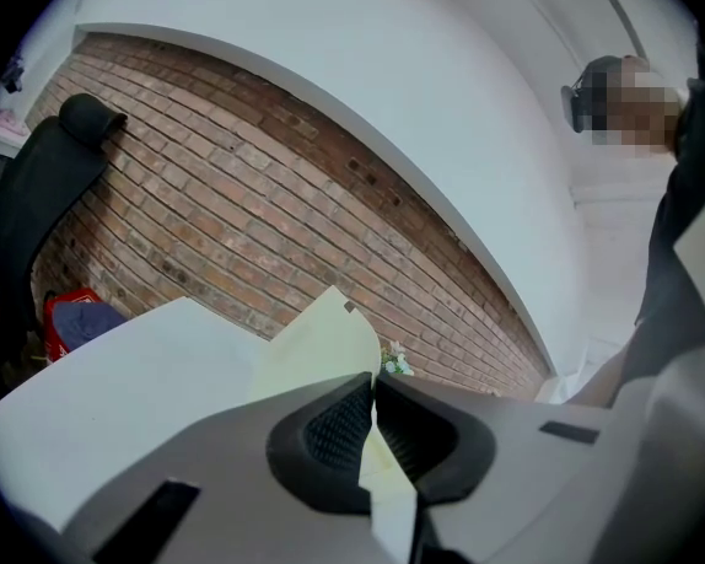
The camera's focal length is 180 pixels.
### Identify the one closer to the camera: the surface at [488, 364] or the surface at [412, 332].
The surface at [412, 332]

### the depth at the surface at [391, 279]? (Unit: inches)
Around 26.0 in

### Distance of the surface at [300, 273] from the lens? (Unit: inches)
Around 22.2 in

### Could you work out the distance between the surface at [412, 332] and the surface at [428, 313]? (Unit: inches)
Around 4.1 in

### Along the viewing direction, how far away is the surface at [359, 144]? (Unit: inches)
Around 21.9 in

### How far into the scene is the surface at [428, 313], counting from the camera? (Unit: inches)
Around 28.9 in

